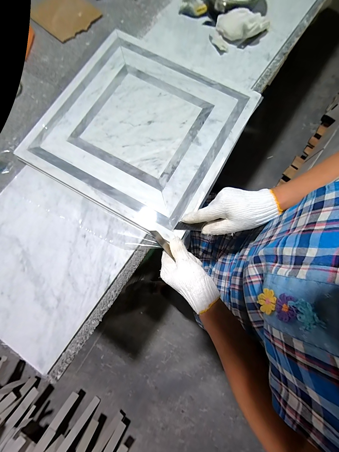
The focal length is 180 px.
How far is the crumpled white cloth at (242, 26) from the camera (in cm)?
44.8
